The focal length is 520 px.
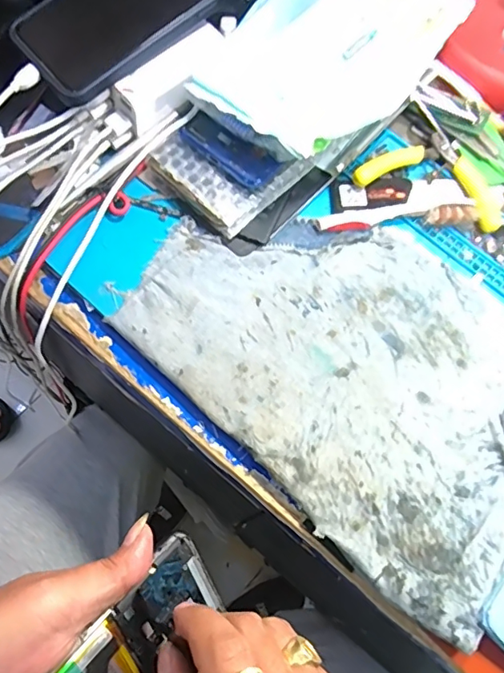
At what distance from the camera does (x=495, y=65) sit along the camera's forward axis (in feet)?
1.443

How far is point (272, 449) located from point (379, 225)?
0.177 meters

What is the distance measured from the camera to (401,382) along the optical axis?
0.346 meters

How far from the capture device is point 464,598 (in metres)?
0.287

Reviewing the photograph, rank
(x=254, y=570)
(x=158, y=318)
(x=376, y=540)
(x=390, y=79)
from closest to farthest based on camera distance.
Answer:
(x=376, y=540)
(x=158, y=318)
(x=390, y=79)
(x=254, y=570)

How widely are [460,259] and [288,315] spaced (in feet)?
0.413

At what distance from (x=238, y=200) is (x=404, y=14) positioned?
0.547 feet

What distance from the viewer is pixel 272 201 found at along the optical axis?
37.8cm

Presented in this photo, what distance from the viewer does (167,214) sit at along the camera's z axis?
372 mm

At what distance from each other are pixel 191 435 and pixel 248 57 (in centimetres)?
24.7

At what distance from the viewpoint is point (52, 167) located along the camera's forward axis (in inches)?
15.12

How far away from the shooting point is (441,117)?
423 millimetres

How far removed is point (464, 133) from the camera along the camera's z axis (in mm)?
421

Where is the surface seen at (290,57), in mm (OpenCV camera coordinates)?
(22, -176, 368)

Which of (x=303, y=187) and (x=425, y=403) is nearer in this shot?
(x=425, y=403)

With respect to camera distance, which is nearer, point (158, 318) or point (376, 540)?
point (376, 540)

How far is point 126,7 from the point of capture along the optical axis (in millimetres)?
375

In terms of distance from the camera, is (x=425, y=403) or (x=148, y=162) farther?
(x=148, y=162)

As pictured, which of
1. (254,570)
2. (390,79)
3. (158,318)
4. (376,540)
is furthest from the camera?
(254,570)

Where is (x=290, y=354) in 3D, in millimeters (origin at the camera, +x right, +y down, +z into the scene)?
(23, 14, 344)

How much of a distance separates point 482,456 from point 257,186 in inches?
8.83

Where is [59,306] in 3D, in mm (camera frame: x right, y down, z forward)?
(-132, -20, 346)

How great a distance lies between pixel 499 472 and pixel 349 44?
289mm
